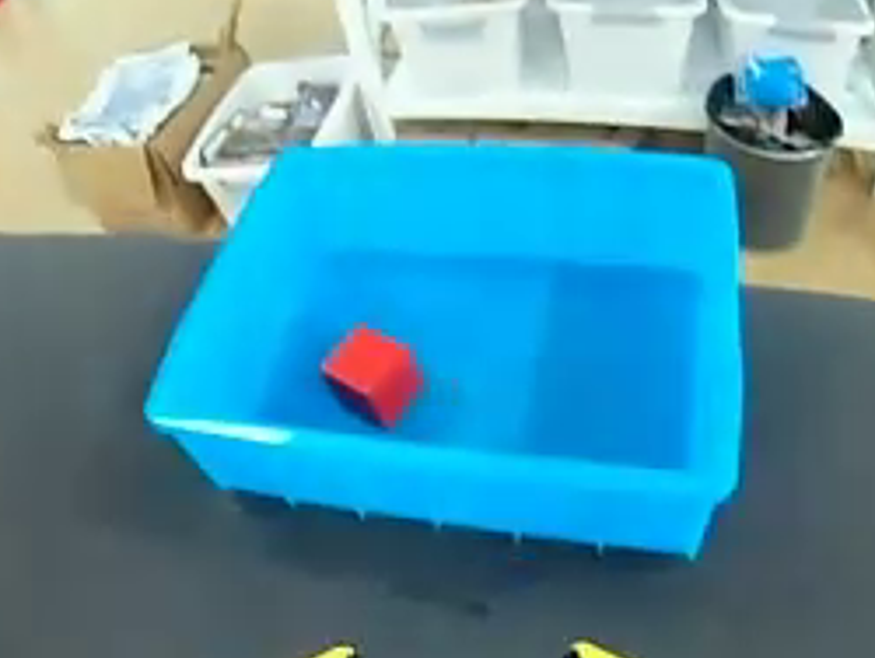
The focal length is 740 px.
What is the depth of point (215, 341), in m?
0.313
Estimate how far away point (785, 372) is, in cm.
32.8
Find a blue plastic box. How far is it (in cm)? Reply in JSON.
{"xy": [554, 288], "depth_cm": 36.9}
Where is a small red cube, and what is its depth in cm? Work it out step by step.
Location: (369, 369)
Edges: (343, 342), (408, 406)
Apparent span = √((408 − 343)² + (406 − 342)²) = 91 px
True span ≈ 4.0 cm
Distance from the camera = focal length × true span ÷ apparent span = 740 × 4.0 ÷ 91 = 32.5 cm
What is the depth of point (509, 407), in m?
0.334
